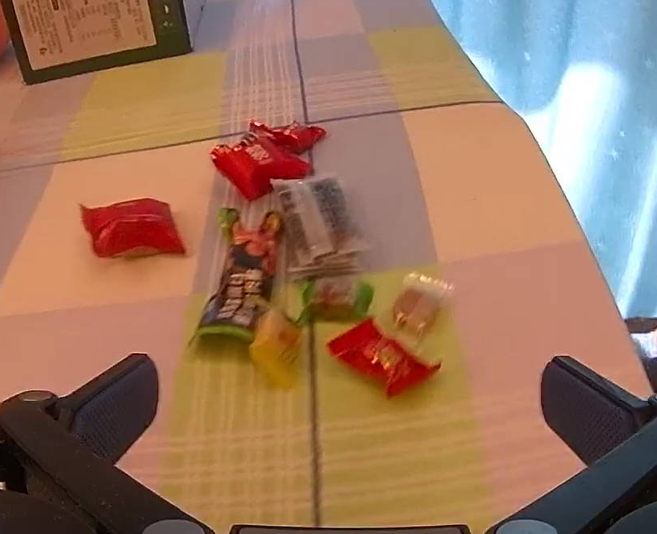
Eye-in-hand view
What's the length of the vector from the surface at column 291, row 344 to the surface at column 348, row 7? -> 503 mm.
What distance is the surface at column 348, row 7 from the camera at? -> 673 mm.
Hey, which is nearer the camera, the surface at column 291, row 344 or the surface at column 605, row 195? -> The surface at column 291, row 344.
